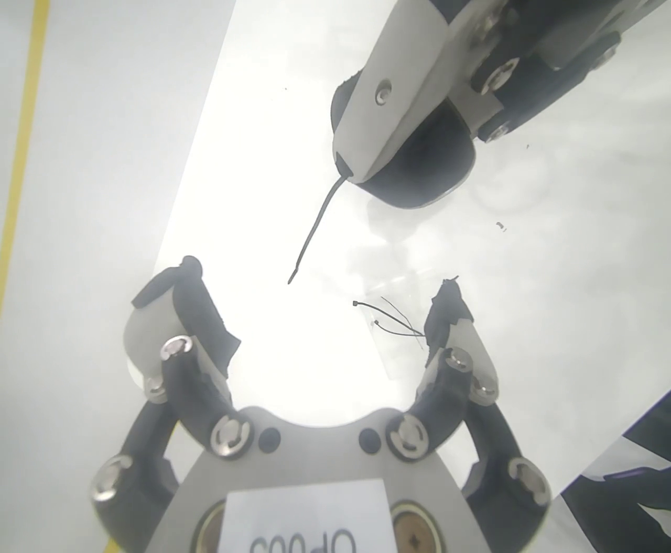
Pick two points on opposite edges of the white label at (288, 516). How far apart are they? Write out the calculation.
Real span ≈ 3.3 cm
Edge pixels: (224, 516), (390, 516)
Apparent span = 390 − 224 = 166 px
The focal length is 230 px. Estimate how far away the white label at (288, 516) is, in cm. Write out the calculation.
Distance = focal length × real span / apparent span = 230 × 3.3 / 166 = 4.6 cm
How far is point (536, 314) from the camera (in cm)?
24.4
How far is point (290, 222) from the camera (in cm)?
30.3
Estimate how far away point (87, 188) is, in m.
0.527
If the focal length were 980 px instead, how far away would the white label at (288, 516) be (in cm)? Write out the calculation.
Distance = focal length × real span / apparent span = 980 × 3.3 / 166 = 19.5 cm
